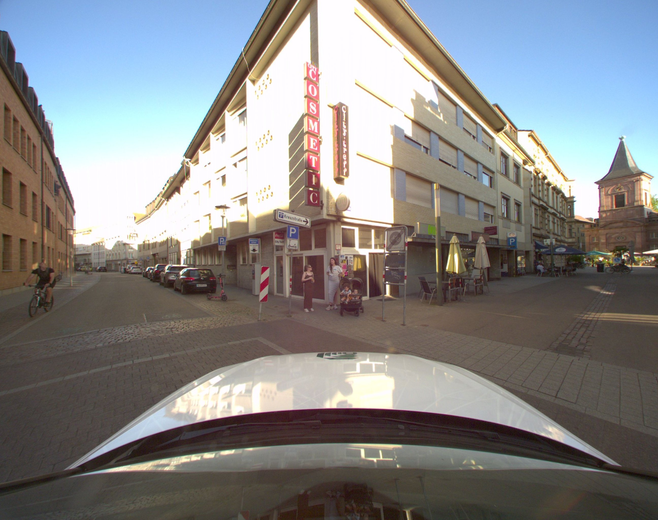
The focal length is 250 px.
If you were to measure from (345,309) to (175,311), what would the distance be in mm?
5713

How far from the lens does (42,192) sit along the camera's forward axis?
20.7 m

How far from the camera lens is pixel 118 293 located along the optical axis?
45.5 ft

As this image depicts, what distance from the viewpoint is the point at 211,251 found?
21.9 m

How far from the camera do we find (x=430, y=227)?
37.8ft

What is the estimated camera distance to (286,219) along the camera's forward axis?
25.0 feet

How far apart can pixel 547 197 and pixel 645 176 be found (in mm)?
53207

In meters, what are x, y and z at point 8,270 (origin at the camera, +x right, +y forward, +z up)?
(-19.49, 14.77, -0.70)

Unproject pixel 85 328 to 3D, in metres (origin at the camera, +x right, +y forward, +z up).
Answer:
(-6.20, 6.15, -1.71)

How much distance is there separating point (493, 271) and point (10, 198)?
110 ft

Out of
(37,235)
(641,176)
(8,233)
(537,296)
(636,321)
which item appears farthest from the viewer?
(641,176)

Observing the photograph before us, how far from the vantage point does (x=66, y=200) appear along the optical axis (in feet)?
120

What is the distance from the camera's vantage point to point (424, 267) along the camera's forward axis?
1263cm

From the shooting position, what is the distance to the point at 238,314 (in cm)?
812

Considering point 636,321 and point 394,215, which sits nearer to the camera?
point 636,321

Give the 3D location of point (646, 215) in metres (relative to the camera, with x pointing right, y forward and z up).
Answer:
(74.00, 58.27, 10.12)

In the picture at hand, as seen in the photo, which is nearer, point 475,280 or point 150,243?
point 475,280

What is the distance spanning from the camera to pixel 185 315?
25.0 feet

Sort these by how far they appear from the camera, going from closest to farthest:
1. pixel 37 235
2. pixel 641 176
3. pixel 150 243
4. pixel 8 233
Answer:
pixel 8 233 < pixel 37 235 < pixel 150 243 < pixel 641 176

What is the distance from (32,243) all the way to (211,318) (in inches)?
855

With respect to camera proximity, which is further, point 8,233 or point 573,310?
point 8,233

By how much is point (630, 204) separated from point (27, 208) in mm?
102760

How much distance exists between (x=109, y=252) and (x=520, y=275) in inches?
4143
